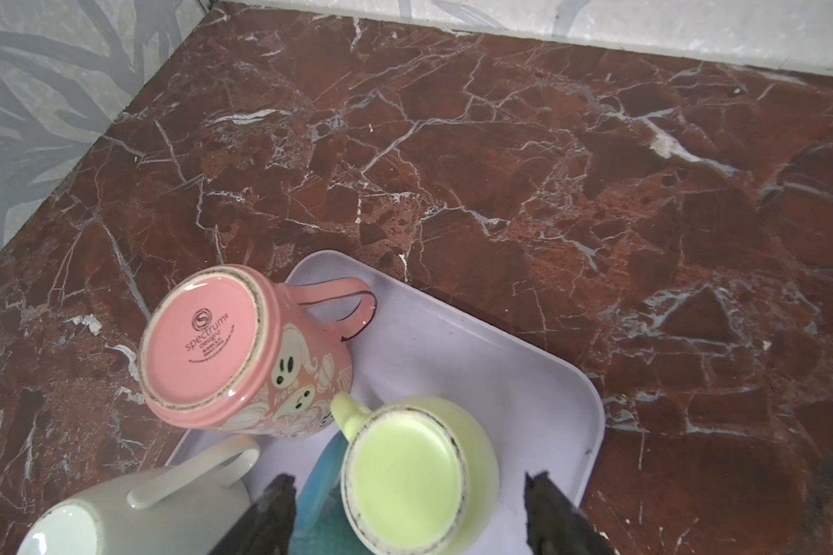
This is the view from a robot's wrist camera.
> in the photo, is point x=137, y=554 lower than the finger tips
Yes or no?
Yes.
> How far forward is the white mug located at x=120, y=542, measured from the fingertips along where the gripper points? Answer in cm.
4.7
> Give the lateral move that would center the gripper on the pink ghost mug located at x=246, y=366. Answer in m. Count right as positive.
-0.078
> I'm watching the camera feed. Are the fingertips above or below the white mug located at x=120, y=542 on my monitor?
Above.
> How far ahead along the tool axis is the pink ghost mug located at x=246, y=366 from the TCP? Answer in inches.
3.3
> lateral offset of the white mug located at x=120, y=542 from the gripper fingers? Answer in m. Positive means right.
-0.144
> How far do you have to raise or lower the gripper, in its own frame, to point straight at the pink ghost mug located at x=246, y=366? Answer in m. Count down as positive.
0.026
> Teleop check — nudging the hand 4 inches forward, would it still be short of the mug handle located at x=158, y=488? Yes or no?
No.
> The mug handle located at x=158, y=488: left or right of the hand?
left
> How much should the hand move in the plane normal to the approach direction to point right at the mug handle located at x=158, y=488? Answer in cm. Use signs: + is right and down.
-14.1, 10.1
